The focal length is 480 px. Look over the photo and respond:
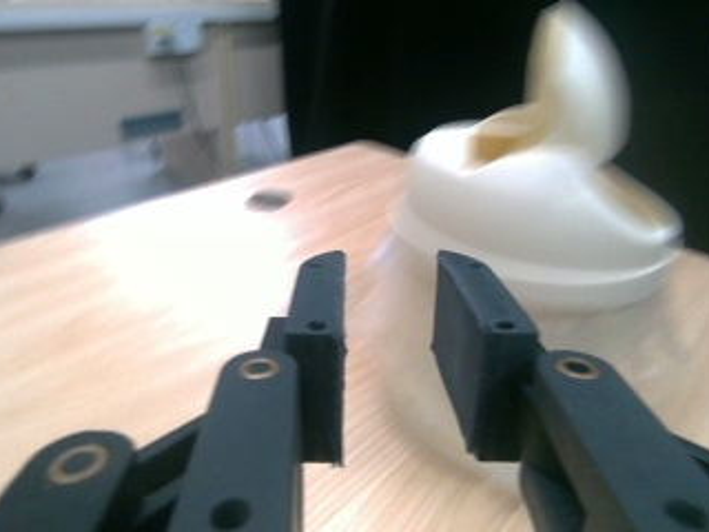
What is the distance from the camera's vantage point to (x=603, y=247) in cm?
20.2

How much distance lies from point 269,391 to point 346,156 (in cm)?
67.1

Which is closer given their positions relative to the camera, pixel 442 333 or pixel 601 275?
pixel 442 333

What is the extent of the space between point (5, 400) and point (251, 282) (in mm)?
194

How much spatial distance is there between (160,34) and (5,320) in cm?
133.5

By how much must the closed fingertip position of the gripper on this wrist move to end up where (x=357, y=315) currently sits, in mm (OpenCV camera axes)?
(-4, 33, 276)

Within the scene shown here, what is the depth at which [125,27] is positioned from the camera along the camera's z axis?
1.36 meters

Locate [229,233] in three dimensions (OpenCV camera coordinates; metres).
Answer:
(-0.130, -0.033, 0.495)

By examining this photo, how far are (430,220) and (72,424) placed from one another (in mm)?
244

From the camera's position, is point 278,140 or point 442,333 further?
point 278,140

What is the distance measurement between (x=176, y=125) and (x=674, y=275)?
150.7cm

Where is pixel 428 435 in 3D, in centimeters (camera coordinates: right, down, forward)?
(4.3, 9.8, 27.9)

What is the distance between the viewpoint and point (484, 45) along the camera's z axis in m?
1.20

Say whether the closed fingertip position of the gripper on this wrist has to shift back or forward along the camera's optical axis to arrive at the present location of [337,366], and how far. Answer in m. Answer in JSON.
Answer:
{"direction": "back", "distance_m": 0.039}

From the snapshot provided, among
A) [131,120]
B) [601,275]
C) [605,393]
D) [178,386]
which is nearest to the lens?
[605,393]

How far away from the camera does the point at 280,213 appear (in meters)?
0.54

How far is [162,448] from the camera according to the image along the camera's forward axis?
0.06m

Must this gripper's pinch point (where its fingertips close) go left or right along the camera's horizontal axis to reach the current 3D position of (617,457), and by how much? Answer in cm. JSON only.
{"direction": "right", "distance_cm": 2.2}

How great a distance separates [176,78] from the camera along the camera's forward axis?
1.52m

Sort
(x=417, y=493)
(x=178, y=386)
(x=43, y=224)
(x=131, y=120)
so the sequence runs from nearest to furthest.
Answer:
(x=417, y=493), (x=178, y=386), (x=131, y=120), (x=43, y=224)

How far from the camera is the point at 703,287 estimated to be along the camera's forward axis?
45.6cm

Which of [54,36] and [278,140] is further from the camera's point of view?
[278,140]

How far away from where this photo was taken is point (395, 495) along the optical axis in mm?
260

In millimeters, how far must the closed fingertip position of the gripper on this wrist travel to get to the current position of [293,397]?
54

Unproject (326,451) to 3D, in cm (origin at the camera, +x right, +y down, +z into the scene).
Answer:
(-0.5, 3.0, 7.8)

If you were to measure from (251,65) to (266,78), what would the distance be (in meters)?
0.08

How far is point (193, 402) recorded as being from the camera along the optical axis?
0.999 ft
